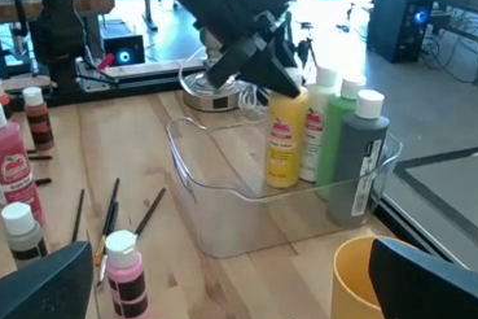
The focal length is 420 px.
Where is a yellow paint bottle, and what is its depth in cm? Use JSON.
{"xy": [286, 108], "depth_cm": 52.1}
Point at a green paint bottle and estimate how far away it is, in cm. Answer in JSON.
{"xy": [341, 103], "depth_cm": 48.9}
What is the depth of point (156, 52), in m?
3.330
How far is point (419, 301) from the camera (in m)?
0.088
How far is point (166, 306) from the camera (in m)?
0.431
